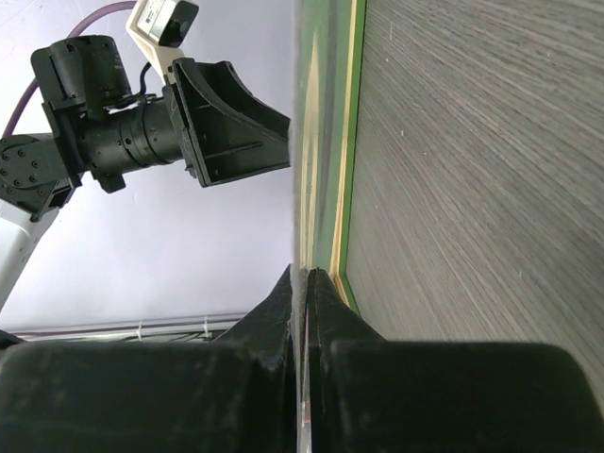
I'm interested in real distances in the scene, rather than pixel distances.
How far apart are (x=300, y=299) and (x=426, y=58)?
15.8 cm

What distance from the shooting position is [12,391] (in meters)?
0.033

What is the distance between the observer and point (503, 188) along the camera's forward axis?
0.148 metres

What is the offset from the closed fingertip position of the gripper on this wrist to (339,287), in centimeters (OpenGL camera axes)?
(3.7, -4.6, -27.4)

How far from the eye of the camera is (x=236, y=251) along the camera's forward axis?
2.530ft

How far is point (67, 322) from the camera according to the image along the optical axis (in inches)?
32.52

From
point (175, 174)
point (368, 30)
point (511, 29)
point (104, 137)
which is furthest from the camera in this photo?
point (175, 174)

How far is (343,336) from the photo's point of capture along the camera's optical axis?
0.083 metres

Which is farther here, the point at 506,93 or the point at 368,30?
the point at 368,30

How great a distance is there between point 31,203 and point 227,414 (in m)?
0.424

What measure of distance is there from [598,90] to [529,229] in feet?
0.156

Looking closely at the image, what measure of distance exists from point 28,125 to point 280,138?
44.2 cm

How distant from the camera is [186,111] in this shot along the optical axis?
1.056 ft

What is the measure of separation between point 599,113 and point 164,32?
0.326 m

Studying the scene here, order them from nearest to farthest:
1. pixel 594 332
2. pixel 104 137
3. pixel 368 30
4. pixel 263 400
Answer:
pixel 263 400 < pixel 594 332 < pixel 368 30 < pixel 104 137

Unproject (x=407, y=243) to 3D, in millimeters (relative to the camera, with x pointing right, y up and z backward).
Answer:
(64, -10, -247)

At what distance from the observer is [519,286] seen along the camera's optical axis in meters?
0.140

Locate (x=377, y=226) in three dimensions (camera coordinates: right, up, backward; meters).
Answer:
(0.057, 0.000, -0.303)

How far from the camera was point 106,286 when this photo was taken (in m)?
0.783

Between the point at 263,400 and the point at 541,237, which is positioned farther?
the point at 541,237

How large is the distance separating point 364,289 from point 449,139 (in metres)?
0.188

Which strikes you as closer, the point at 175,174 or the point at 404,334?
the point at 404,334

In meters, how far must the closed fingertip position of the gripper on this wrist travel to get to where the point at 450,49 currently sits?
0.121

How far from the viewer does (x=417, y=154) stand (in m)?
0.225

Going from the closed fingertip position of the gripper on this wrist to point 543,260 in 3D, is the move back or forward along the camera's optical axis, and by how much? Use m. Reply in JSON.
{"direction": "back", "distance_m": 0.021}

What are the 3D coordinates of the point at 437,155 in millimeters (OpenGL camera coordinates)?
(67, 35, -200)

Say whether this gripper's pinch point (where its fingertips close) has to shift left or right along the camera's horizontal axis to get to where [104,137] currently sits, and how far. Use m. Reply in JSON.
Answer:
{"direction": "left", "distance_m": 0.180}
